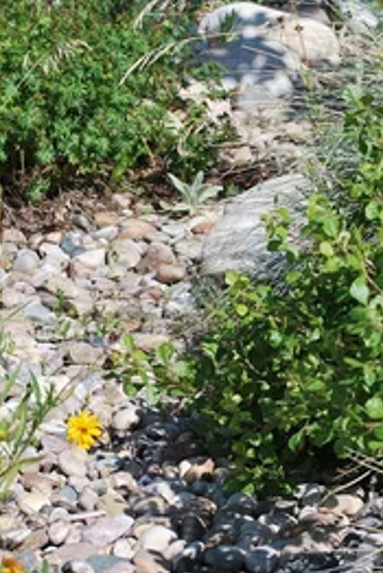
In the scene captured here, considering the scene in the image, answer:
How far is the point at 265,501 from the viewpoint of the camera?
12.4 ft

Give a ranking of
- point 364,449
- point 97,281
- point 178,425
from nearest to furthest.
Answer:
point 364,449 → point 178,425 → point 97,281

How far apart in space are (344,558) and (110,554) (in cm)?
51

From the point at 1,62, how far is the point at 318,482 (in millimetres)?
1853

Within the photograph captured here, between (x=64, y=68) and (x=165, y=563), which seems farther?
(x=64, y=68)

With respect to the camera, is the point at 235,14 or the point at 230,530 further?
the point at 235,14

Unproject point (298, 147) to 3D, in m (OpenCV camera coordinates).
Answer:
(0.31, -0.40, 4.98)

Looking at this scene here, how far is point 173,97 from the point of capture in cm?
560

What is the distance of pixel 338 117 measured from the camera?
16.1 feet

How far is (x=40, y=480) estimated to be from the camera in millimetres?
3971

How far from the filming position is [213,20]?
6196 millimetres

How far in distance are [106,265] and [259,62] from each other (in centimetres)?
126

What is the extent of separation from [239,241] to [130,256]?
0.55 metres

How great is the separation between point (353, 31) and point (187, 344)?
1.25m

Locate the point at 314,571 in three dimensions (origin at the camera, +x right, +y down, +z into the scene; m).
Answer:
(0.25, 0.59, 3.58)

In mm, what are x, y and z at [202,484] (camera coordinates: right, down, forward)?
(25, 455, 3951)

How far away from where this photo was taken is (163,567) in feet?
12.1

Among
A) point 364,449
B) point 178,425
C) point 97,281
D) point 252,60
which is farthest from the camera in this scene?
point 252,60

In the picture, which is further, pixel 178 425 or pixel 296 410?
pixel 178 425

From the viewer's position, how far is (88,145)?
5171 millimetres

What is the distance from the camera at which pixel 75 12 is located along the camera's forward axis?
5475 mm

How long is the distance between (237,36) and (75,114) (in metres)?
0.99

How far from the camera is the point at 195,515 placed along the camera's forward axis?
3834 millimetres
